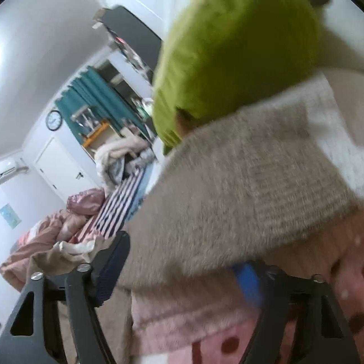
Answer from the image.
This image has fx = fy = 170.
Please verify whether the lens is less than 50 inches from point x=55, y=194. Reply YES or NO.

NO.

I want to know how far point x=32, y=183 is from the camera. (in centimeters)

Around 258.6 centimeters.

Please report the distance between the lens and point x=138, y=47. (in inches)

It's roughly 44.9 inches from the lens.

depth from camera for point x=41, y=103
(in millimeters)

The depth is 2186 millimeters.

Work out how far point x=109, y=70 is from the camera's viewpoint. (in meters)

That's 2.490 meters.

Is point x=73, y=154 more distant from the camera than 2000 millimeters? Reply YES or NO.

YES.

